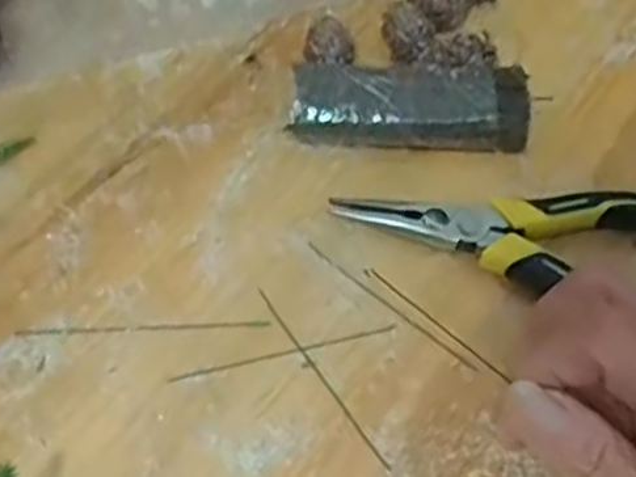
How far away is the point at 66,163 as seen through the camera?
1.220ft

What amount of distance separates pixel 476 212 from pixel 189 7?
0.18 metres

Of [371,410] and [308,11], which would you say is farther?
[308,11]

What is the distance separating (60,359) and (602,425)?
0.666 feet

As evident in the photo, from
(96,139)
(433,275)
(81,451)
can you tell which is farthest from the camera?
(96,139)

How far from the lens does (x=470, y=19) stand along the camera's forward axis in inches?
16.25

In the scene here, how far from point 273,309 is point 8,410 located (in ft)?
0.35

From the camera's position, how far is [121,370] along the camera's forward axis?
0.32 m

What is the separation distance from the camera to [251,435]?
0.996 feet

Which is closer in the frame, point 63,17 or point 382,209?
point 382,209

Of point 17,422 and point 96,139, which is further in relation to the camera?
point 96,139

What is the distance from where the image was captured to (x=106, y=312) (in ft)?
1.09

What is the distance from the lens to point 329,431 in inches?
11.93

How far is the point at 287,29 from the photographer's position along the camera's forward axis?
41.0 centimetres

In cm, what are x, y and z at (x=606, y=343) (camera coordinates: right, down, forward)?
(8.4, 3.1, 23.3)

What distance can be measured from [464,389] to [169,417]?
113mm

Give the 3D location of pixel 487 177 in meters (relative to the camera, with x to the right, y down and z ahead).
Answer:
(0.077, -0.028, 0.368)

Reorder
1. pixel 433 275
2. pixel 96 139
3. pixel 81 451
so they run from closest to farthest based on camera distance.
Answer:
1. pixel 81 451
2. pixel 433 275
3. pixel 96 139

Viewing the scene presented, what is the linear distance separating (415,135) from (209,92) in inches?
4.06

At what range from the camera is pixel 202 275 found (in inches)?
13.34

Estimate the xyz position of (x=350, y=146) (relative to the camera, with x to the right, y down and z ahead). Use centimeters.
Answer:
(1.5, -4.2, 37.0)

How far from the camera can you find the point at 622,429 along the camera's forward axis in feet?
0.79

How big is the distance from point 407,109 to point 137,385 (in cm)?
16.2
